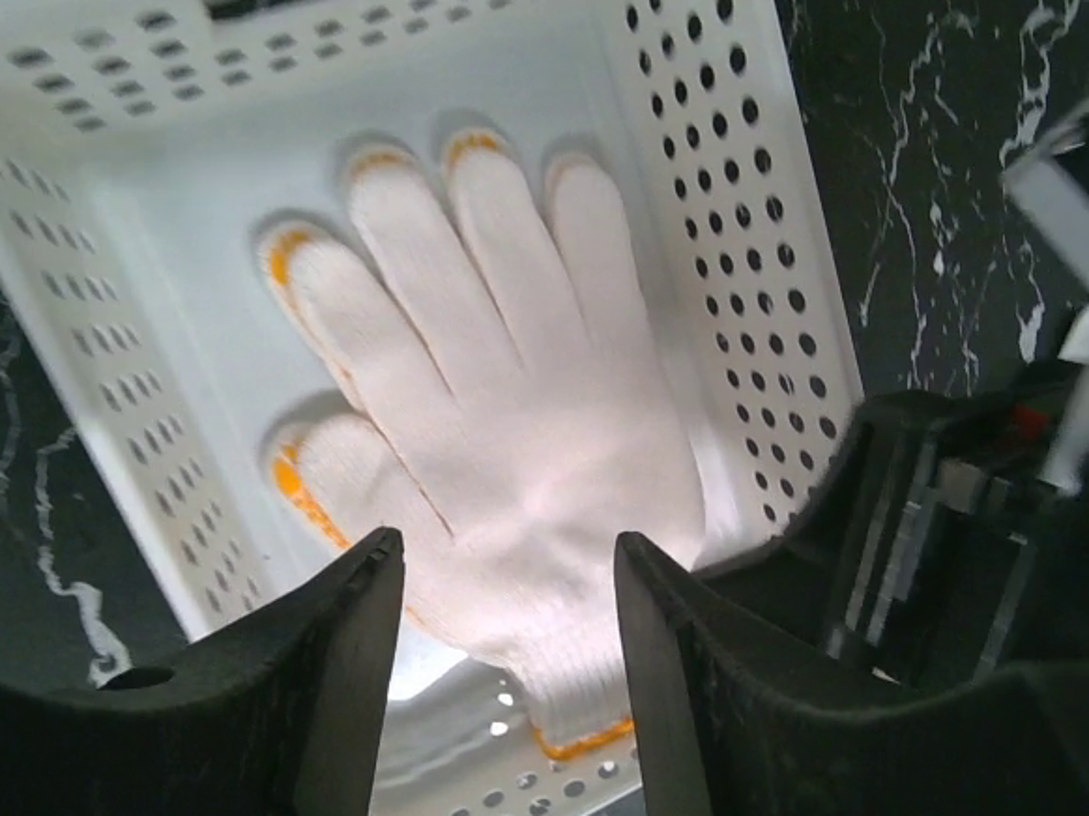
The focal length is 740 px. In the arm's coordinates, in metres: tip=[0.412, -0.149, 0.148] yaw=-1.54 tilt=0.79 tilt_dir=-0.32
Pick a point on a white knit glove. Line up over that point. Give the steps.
White knit glove: at (515, 435)
Going straight down, the gripper lands at: (405, 464)
Gap right in the picture ≈ 0.041 m
Gap up in the picture ≈ 0.009 m
Picture right, in the arm's axes = (cos(yaw), sin(yaw)) = (cos(-1.54), sin(-1.54)) = (0.031, -1.000)
Picture up, in the arm's axes = (-sin(yaw), cos(yaw)) = (1.000, 0.031)
Move = gap right × picture right + gap up × picture up = 0.041 × (0.031, -1.000) + 0.009 × (1.000, 0.031) = (0.010, -0.041) m
Target = tip + move = (0.412, -0.149) + (0.010, -0.041) = (0.422, -0.190) m
Length of the move = √(0.010² + (-0.041)²) = 0.042 m
Already lined up (within 0.02 m)? 0.042 ≥ 0.02, so no
